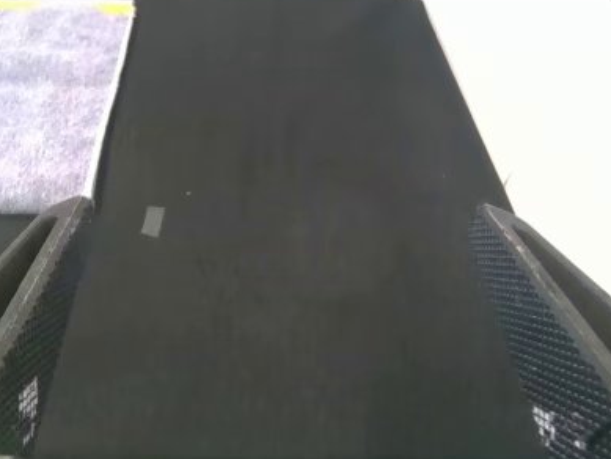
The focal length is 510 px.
far object pixel x=575, y=173 vs pixel x=380, y=55 ... pixel x=380, y=55
farther of pixel x=258, y=148 and pixel x=159, y=249 ... pixel x=258, y=148
direct distance pixel x=90, y=60–pixel x=380, y=55 ... 31.8 centimeters
pixel x=431, y=159 depth (from camera) ... 47.9 centimeters
camera depth of pixel x=90, y=60 ... 51.0 centimeters
real distance pixel x=575, y=173 to pixel x=431, y=159 ... 11.7 centimeters
camera-to-pixel x=145, y=247 distance ... 37.0 centimeters
